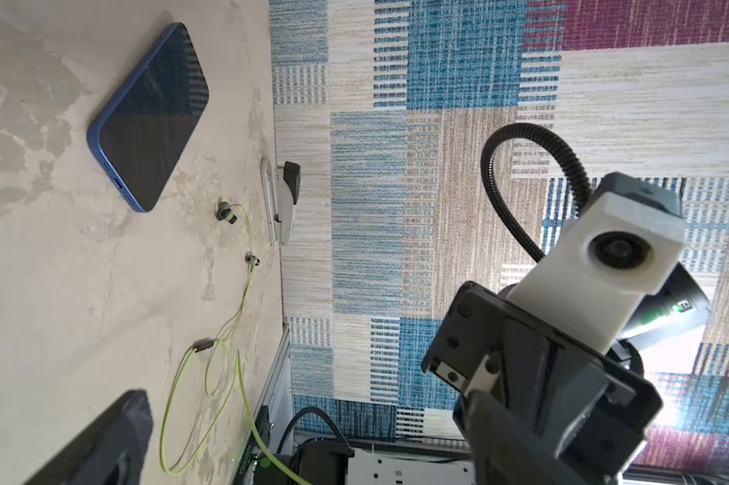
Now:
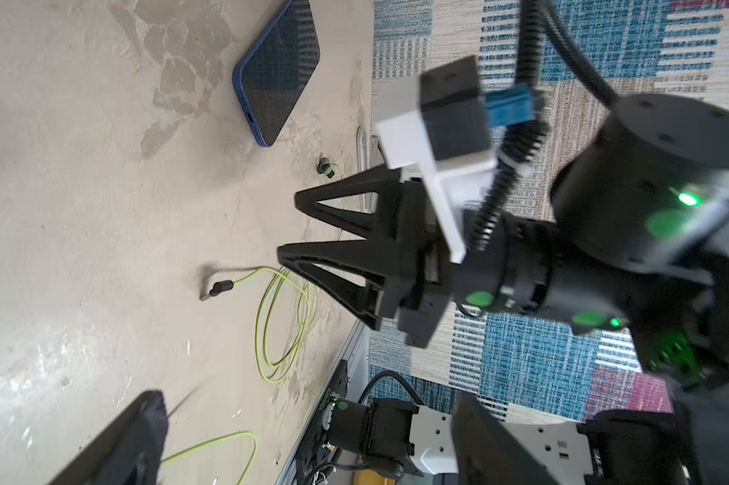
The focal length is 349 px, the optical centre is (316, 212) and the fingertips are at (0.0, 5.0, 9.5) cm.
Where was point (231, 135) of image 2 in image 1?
[90, 210]
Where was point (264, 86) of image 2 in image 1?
[137, 139]
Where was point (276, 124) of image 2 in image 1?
[158, 180]
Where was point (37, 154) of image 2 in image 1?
out of view
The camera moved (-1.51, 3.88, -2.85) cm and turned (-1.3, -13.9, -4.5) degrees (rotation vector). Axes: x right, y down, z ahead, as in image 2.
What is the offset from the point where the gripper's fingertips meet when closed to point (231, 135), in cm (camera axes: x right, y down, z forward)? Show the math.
Same point in image 1: (90, 210)
Lens distortion: small, but non-square pixels can throw off triangulation
Depth ≈ 25.3 cm
Right of the camera ≈ -6.2 cm
Down from the camera ≈ -5.2 cm
Offset = (right, down, depth) − fingertips = (-6.2, -5.2, 25.3) − (0.0, 5.0, 9.5) = (-6.2, -10.2, 15.8) cm
Would closing now pinch that exact spot? no
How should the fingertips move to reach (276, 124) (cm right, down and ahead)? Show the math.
Same point in image 1: (158, 180)
Lens distortion: small, but non-square pixels can throw off triangulation
Depth ≈ 30.1 cm
Right of the camera ≈ -3.4 cm
Down from the camera ≈ -7.1 cm
Offset = (right, down, depth) − fingertips = (-3.4, -7.1, 30.1) − (0.0, 5.0, 9.5) = (-3.4, -12.1, 20.6) cm
Would closing now pinch that exact spot? no
